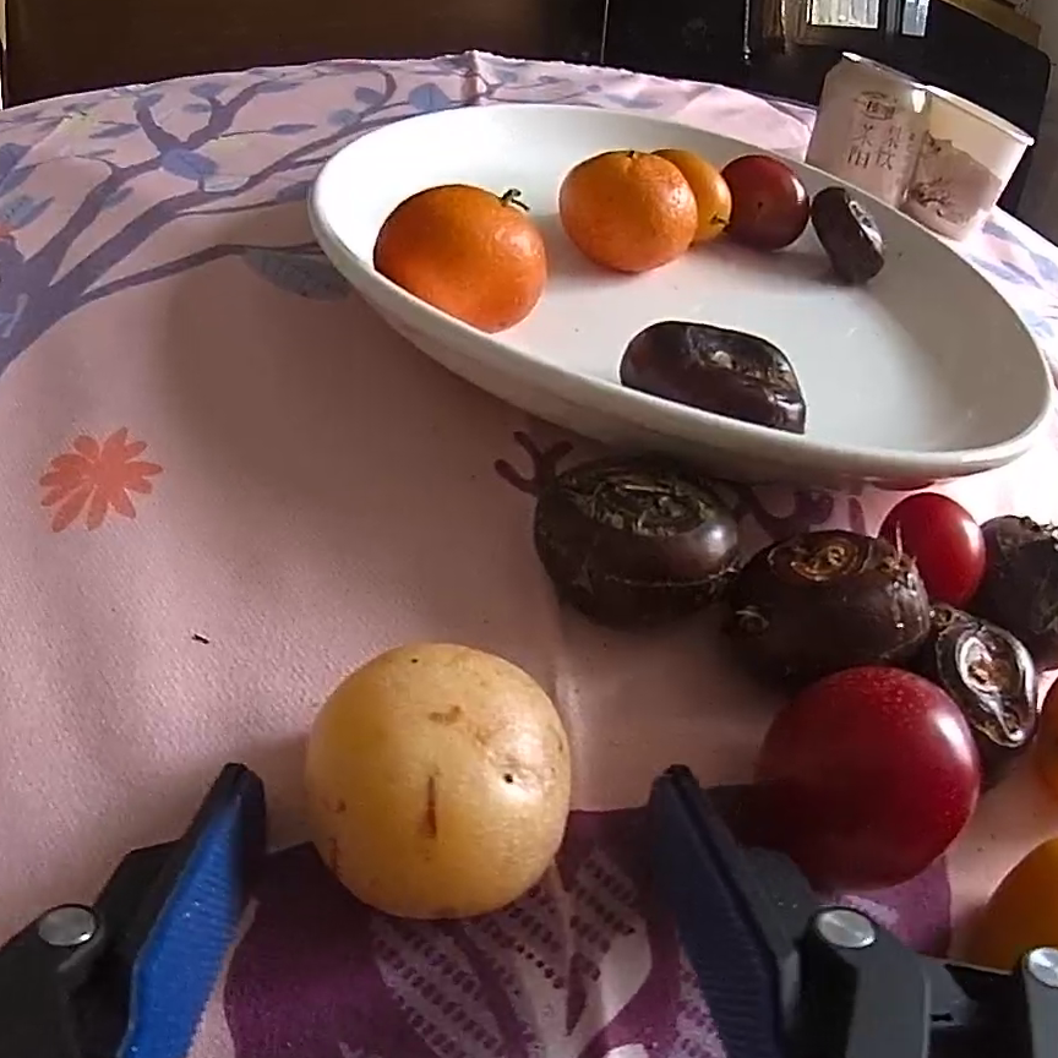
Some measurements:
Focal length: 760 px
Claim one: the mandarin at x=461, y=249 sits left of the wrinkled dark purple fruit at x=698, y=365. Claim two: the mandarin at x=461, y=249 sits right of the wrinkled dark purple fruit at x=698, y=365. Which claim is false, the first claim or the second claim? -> the second claim
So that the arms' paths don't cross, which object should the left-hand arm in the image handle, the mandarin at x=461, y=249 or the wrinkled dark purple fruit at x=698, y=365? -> the mandarin
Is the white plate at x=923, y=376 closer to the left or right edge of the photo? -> right
